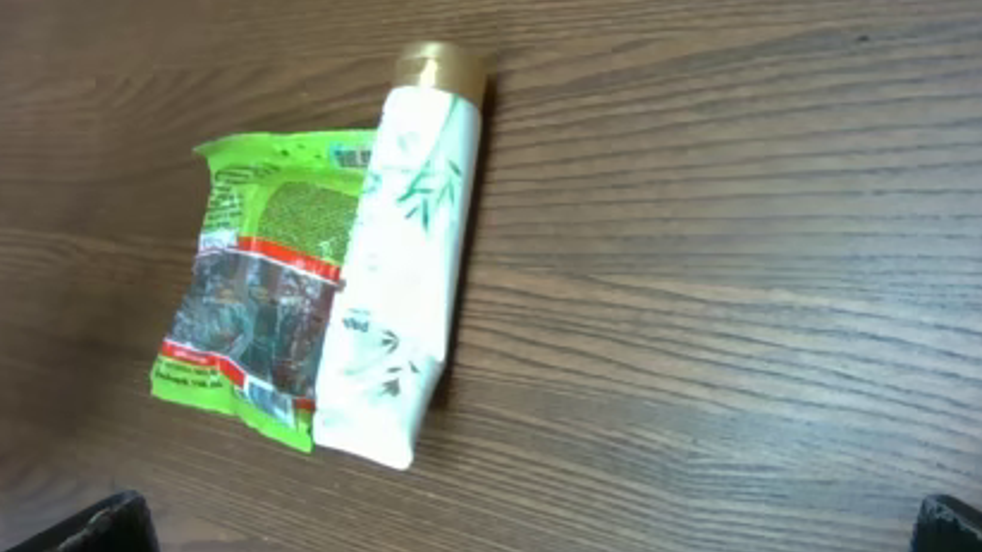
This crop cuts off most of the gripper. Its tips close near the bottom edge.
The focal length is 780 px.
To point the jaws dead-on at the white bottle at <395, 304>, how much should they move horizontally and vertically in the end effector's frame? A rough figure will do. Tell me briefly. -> Shift 65 millimetres to the left and 105 millimetres down.
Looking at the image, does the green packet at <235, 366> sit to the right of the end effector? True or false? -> false
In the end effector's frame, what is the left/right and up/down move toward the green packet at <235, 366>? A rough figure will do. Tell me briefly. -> Go 161 millimetres to the left and 160 millimetres down.
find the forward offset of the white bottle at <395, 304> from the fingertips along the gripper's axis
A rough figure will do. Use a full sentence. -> Along the tool axis, the white bottle at <395, 304> sits beyond the tool tip by 253 millimetres.
